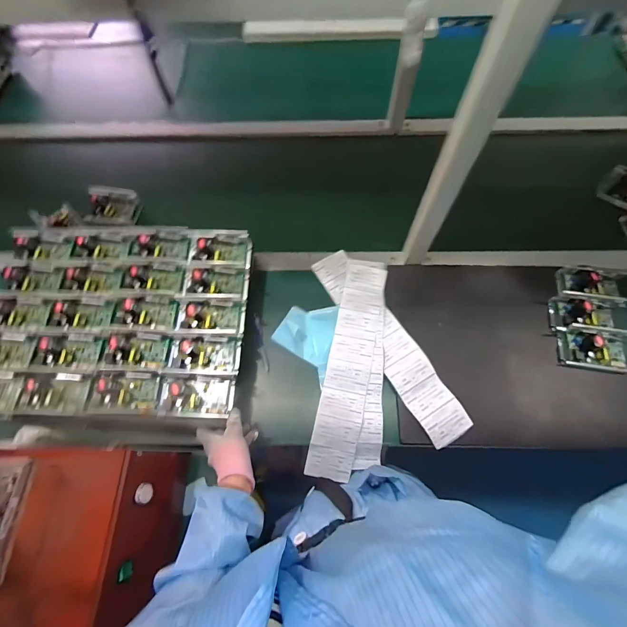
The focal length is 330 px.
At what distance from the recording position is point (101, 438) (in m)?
0.613

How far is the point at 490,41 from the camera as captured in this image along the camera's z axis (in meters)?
0.389

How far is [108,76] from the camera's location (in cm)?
127.7

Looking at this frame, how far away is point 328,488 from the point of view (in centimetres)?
51.4

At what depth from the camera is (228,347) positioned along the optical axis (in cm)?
65.7

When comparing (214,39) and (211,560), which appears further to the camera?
(214,39)

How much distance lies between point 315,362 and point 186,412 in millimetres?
273

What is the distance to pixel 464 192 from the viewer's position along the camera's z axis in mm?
846

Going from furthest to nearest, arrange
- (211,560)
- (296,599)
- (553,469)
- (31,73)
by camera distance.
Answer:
(31,73) → (553,469) → (211,560) → (296,599)

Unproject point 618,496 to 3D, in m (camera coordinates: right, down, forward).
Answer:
(0.219, 0.132, 0.240)

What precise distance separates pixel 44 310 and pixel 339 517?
2.282 feet

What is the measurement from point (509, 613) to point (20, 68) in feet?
5.551

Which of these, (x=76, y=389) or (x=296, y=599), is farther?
(x=76, y=389)

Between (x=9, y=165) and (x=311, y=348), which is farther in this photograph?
(x=9, y=165)

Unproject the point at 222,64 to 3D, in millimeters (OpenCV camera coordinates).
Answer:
(-332, -909, 1223)

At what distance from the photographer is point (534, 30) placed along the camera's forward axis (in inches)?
13.87

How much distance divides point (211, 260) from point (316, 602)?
60.2 cm

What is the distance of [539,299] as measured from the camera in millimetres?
776

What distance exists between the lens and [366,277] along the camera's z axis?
0.794m

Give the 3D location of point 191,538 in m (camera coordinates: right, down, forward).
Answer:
(-0.165, 0.303, 0.449)

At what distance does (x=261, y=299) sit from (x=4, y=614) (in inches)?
24.60

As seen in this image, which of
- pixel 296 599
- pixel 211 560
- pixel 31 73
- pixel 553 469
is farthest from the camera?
pixel 31 73

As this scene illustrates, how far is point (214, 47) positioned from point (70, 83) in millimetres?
545
